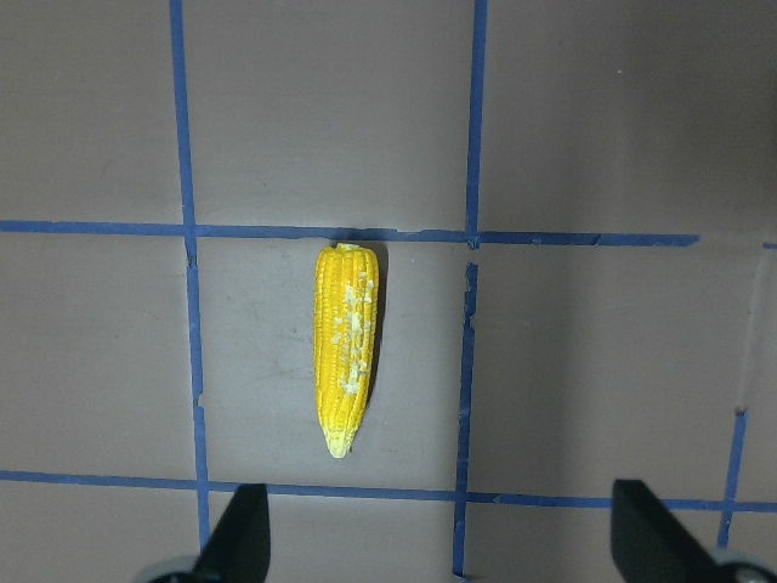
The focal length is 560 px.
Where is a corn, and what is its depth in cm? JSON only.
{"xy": [346, 267], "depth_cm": 43.4}
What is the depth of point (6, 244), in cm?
48.7
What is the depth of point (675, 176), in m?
0.452
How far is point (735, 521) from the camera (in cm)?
51.0
